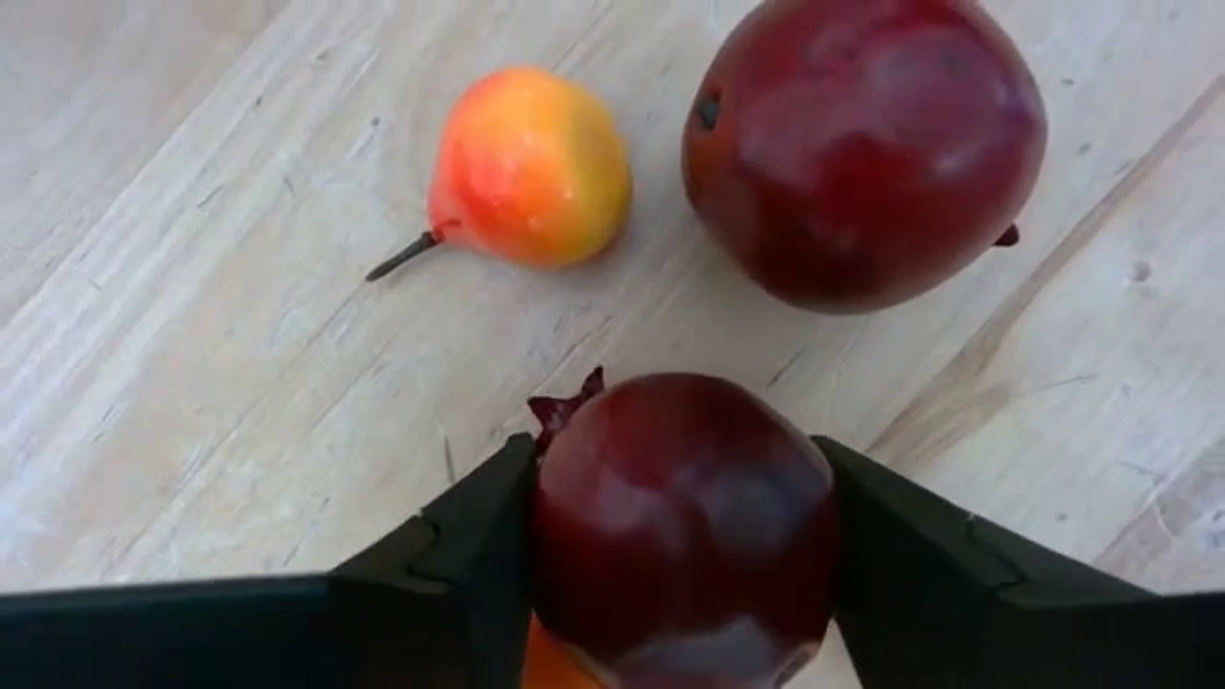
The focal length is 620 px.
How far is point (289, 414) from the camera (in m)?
0.120
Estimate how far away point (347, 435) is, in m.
0.120
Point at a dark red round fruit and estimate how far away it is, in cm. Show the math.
Pixel: (866, 127)
Opposite edges: (684, 155), (1042, 155)
Span in pixels = 1042 - 684 = 358 px
Actual span ~ 4.5 cm
Distance = focal length * actual span / span in pixels = 620 * 4.5 / 358 = 7.8 cm
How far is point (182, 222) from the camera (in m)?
0.119
